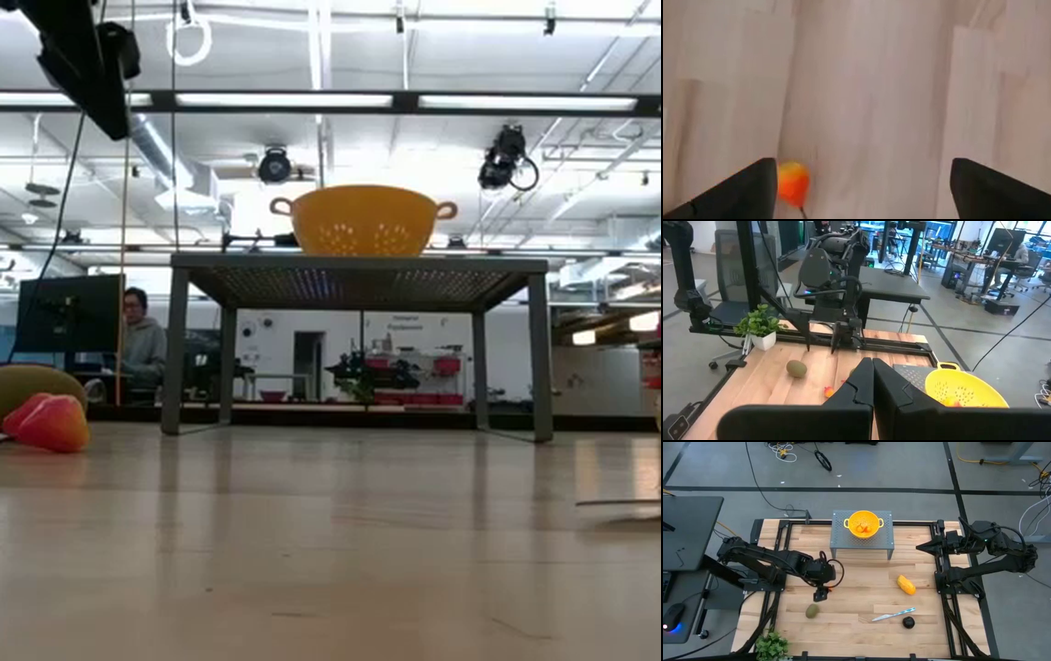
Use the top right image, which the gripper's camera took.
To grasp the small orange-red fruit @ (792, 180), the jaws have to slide left.
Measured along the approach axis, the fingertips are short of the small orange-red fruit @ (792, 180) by 129 mm.
